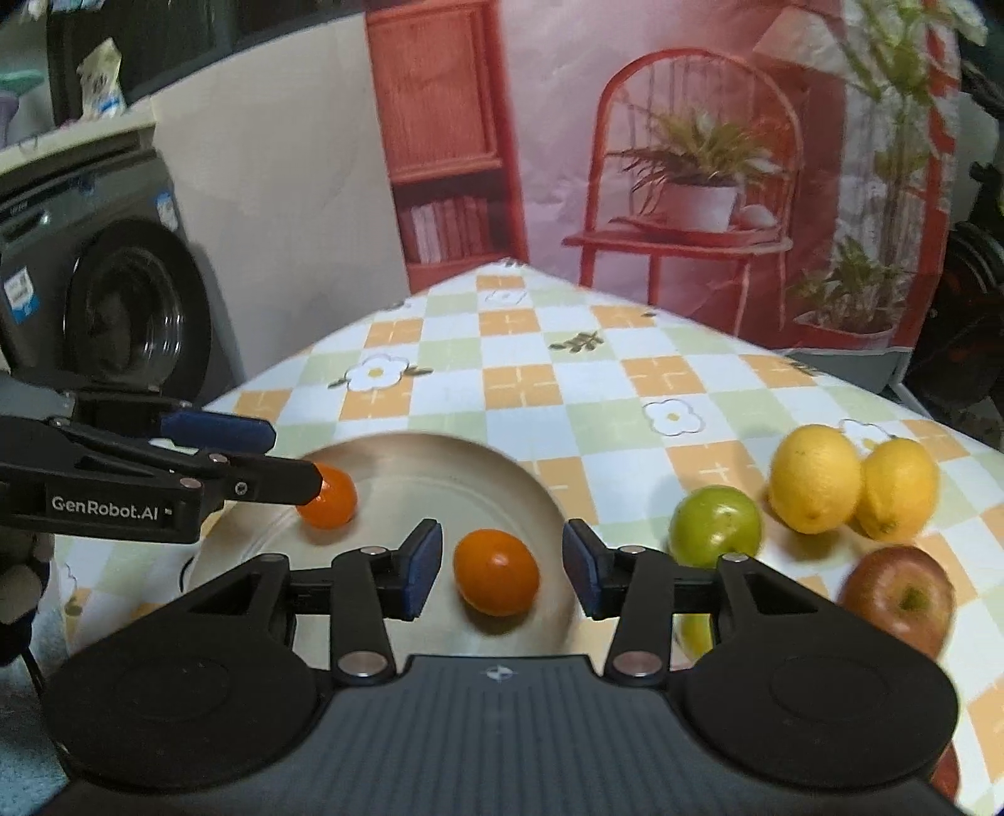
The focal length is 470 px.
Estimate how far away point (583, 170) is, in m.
0.689
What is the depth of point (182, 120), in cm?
80.2
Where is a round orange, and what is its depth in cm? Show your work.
Location: (496, 574)
Opposite edges: (453, 573), (538, 573)
Size in pixels = 538 - 453 = 85 px
True size ≈ 3.6 cm
Distance from the camera = focal length * true size / size in pixels = 470 * 3.6 / 85 = 19.9 cm
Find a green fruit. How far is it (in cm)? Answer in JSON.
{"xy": [716, 520], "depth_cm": 18.8}
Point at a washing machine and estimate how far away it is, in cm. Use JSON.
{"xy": [106, 287], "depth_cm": 76.4}
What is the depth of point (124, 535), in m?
0.094
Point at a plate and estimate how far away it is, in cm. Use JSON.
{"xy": [409, 477], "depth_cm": 26.9}
